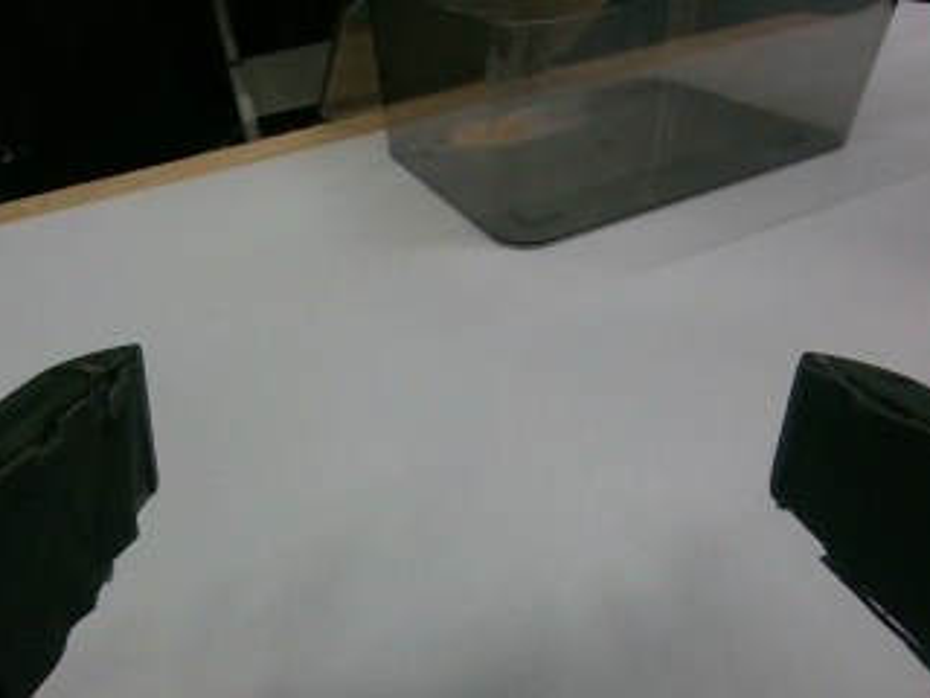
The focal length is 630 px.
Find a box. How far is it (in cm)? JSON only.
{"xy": [582, 109], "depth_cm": 26.6}
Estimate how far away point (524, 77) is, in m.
0.252
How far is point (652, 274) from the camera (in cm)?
27.3
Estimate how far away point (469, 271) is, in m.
0.291
